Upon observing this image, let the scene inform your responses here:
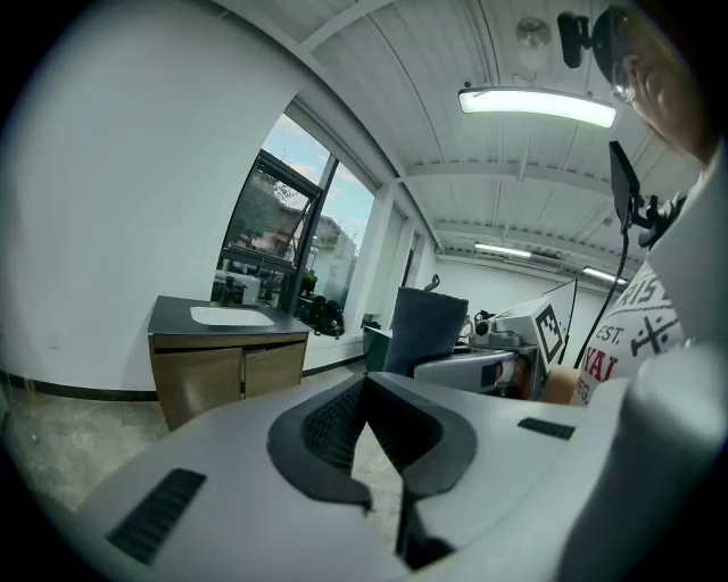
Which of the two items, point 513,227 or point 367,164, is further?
point 513,227

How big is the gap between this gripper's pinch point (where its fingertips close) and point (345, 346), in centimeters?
215.4

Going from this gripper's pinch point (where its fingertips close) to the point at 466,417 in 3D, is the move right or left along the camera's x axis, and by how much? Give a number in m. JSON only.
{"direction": "right", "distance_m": 0.033}

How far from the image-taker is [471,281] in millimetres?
3774

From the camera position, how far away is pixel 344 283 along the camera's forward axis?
2.431 metres

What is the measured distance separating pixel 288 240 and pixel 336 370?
1635 millimetres

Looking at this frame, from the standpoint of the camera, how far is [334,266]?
87.29 inches

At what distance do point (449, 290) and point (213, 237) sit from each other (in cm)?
441.4

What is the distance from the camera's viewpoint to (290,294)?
5.555ft

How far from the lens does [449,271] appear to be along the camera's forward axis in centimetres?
408.3

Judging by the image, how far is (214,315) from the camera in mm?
734

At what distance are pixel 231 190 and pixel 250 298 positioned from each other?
0.985 metres

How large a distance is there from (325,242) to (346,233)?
35.9cm

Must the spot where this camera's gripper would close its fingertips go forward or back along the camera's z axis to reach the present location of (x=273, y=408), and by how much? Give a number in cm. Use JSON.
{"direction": "back", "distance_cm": 4.8}

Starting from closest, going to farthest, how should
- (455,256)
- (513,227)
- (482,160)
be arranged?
(482,160), (513,227), (455,256)

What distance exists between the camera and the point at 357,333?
2374 millimetres

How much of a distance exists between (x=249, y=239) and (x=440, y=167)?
2.370 m

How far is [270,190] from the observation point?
1312mm

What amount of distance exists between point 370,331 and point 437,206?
264.2 cm

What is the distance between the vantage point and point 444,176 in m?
1.877

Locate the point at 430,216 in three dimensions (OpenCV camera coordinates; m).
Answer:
(1.358, -1.488, 3.242)

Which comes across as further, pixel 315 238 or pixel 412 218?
pixel 412 218

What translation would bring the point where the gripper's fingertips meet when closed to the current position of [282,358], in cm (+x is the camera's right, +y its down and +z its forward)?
(-45.8, 33.3, 75.1)

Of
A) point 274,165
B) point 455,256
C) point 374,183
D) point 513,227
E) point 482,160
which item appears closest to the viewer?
point 274,165

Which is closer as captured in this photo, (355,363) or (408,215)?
(355,363)

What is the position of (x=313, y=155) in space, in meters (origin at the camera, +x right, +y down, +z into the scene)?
(-0.547, -1.446, 1.538)

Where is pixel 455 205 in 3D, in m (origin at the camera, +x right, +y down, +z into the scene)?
(1.653, -1.521, 2.720)
